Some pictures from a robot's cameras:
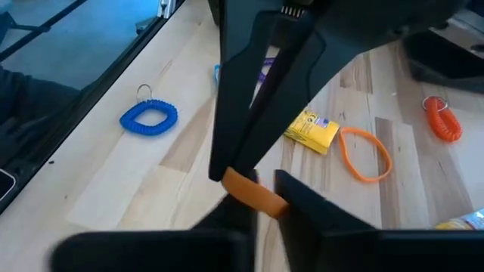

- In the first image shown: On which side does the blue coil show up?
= left
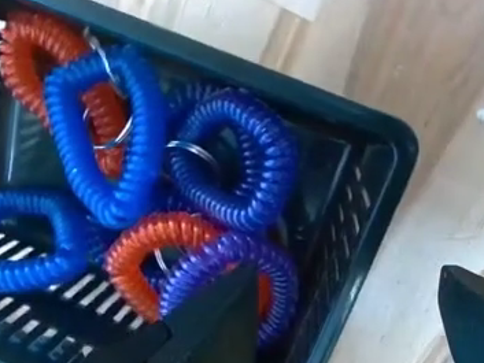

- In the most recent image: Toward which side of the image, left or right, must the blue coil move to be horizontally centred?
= right
